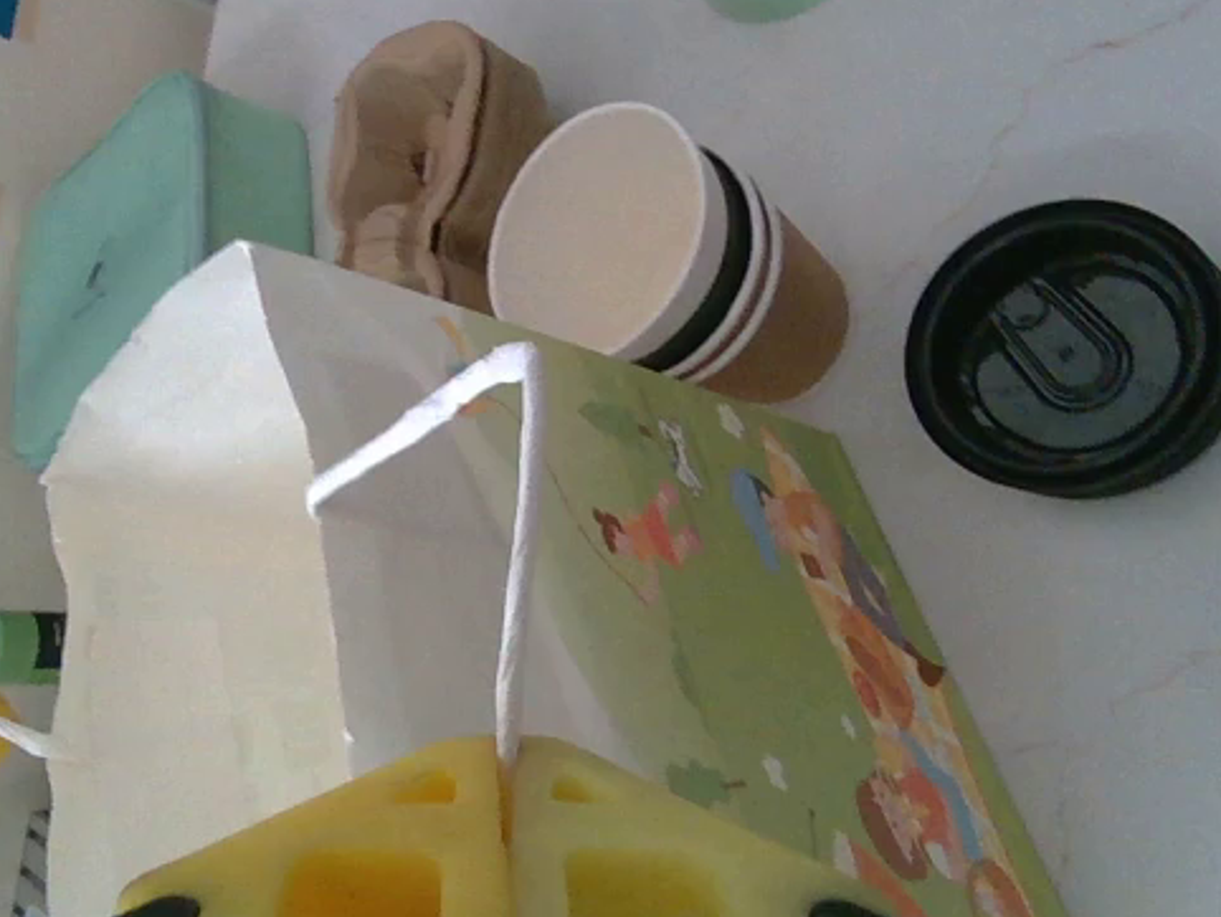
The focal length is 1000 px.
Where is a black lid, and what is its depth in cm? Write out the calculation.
Position in the image: (1080, 338)
Edge pixels: (1043, 491), (1115, 204)
Apparent size = sqrt((1115 - 1043)**2 + (491 - 204)**2) = 296 px
Actual size ~ 8.7 cm
Depth = focal length * actual size / apparent size = 1000 * 8.7 / 296 = 29.4 cm
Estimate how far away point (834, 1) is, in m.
0.426
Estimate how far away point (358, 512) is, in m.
0.177
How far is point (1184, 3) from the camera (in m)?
0.333
